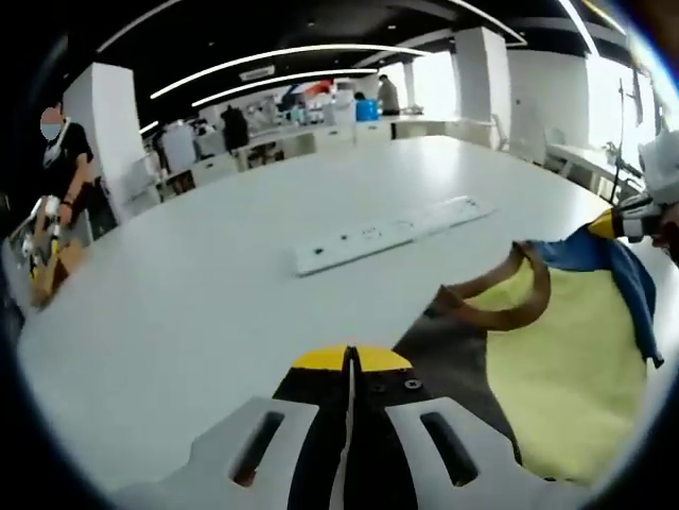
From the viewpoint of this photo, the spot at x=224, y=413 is 0.10 meters away.
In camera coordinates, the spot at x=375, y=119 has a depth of 2.06 meters.
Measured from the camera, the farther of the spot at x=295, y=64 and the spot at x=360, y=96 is the spot at x=295, y=64.
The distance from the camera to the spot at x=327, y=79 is 4.87 meters.
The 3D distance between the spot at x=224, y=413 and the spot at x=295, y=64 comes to 6.48 meters.
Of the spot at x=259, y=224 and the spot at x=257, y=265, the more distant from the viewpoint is the spot at x=259, y=224.
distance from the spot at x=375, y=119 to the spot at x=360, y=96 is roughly 1.90 meters
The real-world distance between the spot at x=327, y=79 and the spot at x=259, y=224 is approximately 6.53 meters.
